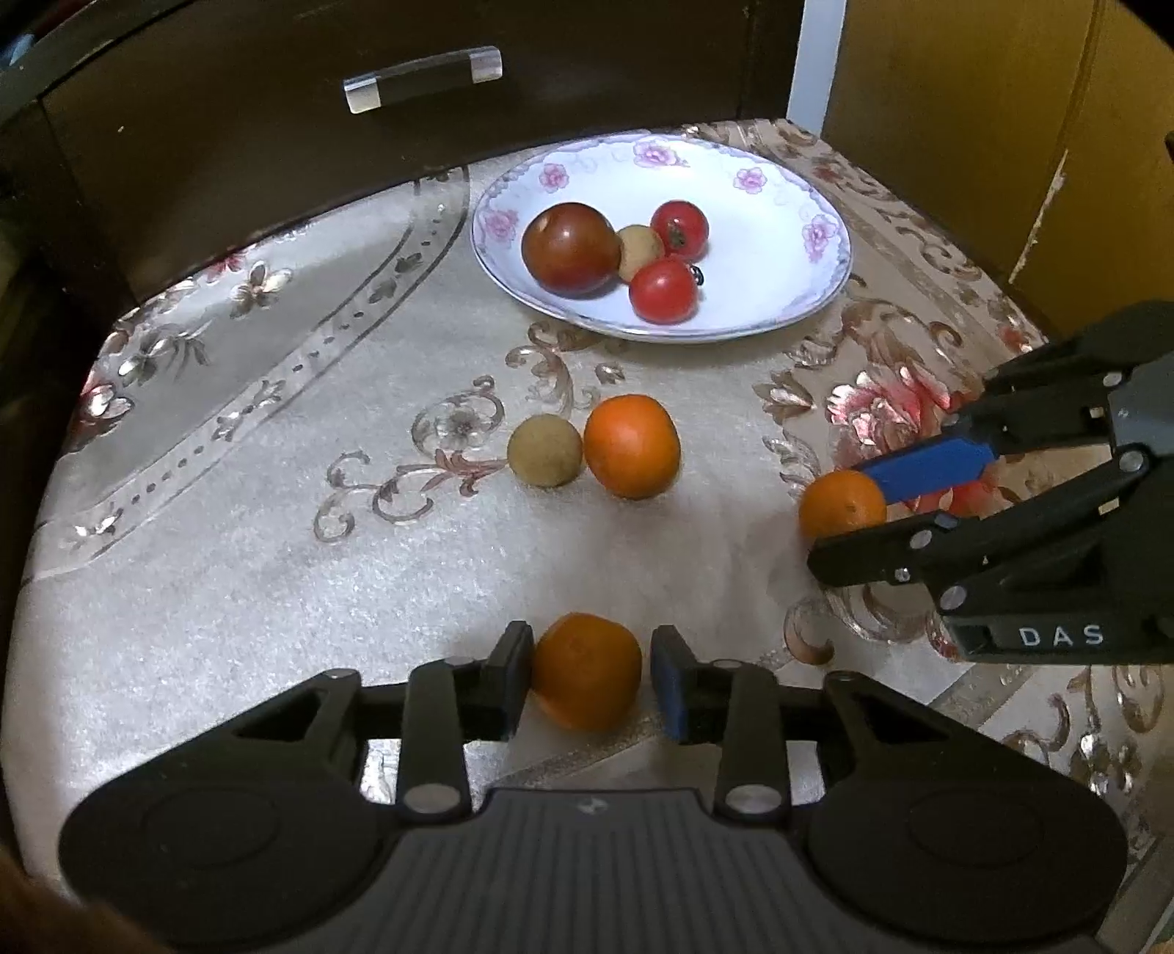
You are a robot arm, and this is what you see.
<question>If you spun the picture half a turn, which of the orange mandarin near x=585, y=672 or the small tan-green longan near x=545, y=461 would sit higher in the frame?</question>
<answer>the orange mandarin</answer>
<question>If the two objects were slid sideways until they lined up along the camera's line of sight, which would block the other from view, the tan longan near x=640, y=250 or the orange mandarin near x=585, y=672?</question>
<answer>the orange mandarin</answer>
